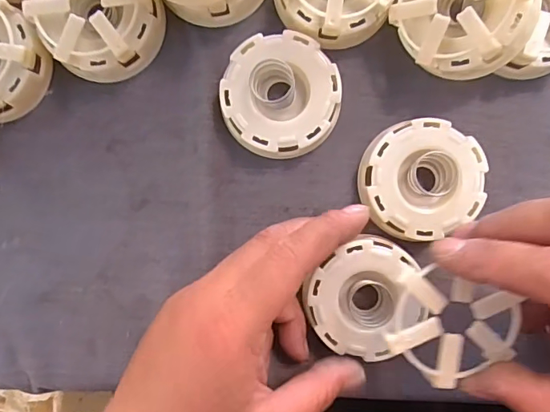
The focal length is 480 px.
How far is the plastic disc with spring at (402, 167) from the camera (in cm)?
26.2
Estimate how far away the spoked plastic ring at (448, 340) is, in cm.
21.2
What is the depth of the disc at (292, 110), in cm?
25.8
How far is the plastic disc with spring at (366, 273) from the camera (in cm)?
26.0
